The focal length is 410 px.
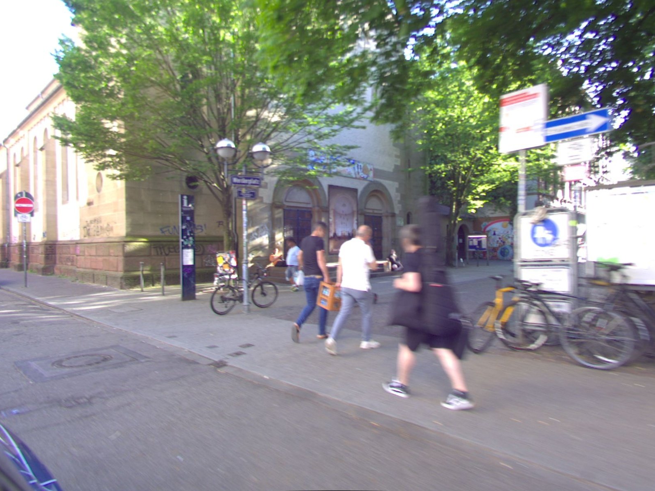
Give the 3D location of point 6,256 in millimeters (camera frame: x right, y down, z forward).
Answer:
(-22798, 753, 29713)

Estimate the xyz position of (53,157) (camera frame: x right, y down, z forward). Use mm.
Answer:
(-14129, -4429, 21512)

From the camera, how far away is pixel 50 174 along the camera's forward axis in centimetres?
2142

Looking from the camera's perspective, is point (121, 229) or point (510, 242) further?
point (510, 242)

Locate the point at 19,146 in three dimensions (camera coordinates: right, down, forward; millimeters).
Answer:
(-20547, -6413, 27851)

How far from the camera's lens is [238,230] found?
55.4 ft

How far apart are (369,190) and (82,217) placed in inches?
527

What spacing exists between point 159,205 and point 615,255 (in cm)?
1393

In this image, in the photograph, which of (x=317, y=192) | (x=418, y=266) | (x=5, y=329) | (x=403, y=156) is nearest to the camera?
(x=418, y=266)

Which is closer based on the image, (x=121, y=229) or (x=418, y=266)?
(x=418, y=266)

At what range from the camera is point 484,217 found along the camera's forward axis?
28621 millimetres

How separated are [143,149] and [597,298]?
11956 mm

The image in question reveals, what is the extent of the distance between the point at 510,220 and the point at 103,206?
27986 millimetres

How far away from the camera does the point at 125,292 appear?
12222mm

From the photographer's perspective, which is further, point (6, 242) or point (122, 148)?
point (6, 242)

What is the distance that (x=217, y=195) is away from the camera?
13363 mm

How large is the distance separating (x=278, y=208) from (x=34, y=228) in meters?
17.5

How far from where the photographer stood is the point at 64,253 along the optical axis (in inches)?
802

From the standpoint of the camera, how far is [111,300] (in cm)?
1085

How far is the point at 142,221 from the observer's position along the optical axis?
1440 centimetres

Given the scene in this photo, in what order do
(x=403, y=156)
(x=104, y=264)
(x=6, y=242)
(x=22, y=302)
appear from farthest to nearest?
(x=6, y=242) → (x=403, y=156) → (x=104, y=264) → (x=22, y=302)

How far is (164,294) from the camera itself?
11.8 metres

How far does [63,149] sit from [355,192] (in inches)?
590
